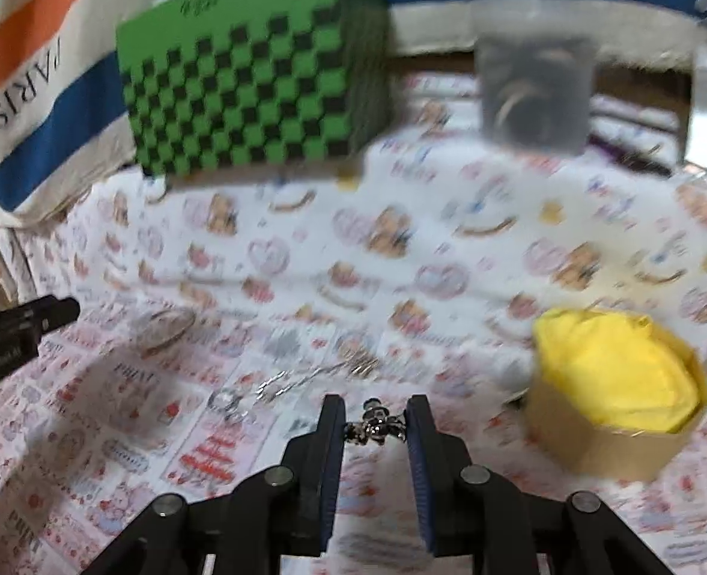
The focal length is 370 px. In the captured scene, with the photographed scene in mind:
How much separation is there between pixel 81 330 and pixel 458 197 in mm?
406

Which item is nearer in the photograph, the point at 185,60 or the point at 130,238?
the point at 185,60

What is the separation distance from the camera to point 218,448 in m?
0.20

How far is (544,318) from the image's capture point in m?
0.21

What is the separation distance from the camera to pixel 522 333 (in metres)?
0.26

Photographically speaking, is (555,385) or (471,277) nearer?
(555,385)

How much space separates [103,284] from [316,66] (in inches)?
14.89

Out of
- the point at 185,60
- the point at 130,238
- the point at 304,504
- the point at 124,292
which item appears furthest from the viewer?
the point at 124,292

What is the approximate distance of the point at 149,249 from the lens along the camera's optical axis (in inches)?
12.60

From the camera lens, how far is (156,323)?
327 millimetres

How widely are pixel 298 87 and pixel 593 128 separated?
0.809 ft

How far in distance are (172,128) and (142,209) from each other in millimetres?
109

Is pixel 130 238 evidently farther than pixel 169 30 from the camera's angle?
Yes

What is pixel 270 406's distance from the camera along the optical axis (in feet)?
0.77

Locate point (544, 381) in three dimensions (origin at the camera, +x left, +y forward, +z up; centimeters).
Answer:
(-10.4, 17.7, -5.1)

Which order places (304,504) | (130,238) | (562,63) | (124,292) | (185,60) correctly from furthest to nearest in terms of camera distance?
1. (124,292)
2. (130,238)
3. (185,60)
4. (562,63)
5. (304,504)

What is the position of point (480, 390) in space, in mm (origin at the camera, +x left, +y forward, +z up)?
(-85, 230, -69)

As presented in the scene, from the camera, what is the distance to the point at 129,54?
0.19 metres

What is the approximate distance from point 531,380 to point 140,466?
25.1 centimetres

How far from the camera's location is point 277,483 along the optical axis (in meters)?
0.07

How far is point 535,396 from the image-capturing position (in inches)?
7.40

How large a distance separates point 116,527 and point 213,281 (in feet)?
0.73

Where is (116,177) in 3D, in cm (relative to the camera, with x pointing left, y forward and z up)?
(23.6, 29.9, 11.2)
